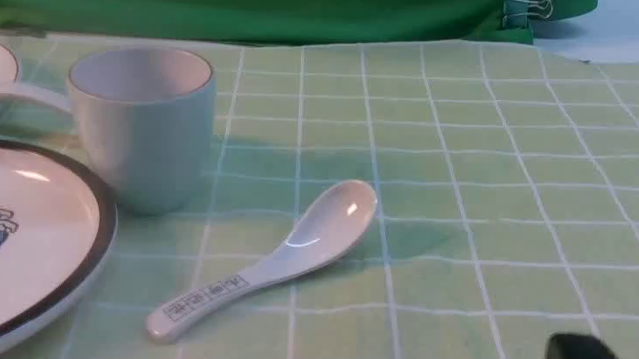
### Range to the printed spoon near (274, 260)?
40.0 centimetres

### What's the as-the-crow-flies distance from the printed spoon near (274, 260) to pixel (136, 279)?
6.7 centimetres

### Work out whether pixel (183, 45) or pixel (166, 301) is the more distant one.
pixel (183, 45)

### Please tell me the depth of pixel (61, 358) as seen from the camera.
34.9 centimetres

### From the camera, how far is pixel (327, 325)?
36.7 centimetres

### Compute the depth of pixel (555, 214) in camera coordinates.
44.9 centimetres

